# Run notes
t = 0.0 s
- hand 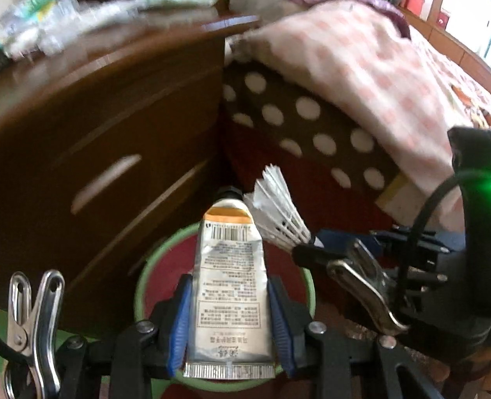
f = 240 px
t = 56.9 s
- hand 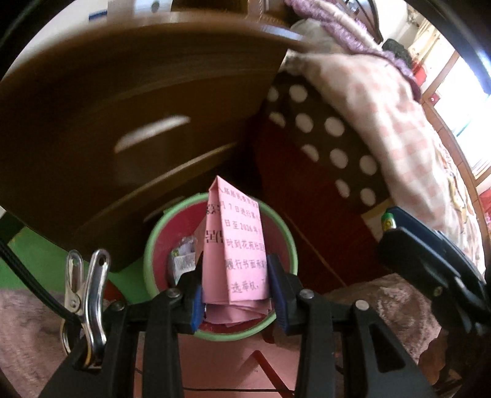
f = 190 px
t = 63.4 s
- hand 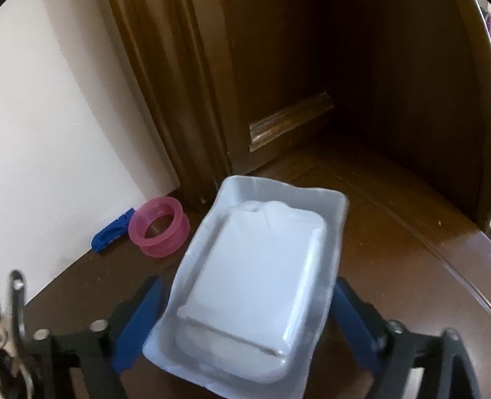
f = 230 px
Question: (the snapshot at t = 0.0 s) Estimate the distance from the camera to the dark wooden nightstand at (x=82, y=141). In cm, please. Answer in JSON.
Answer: {"estimate_cm": 16}

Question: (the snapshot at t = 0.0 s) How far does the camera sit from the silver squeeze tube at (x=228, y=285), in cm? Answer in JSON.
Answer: {"estimate_cm": 11}

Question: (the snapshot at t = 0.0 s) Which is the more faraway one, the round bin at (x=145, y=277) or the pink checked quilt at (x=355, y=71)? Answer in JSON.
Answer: {"estimate": "round bin"}

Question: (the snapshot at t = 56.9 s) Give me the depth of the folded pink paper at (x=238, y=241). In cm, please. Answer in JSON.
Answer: {"estimate_cm": 9}

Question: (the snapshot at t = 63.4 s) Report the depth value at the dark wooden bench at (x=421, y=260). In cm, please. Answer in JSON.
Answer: {"estimate_cm": 11}

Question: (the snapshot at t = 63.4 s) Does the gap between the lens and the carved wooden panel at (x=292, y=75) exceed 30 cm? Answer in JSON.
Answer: {"estimate": false}

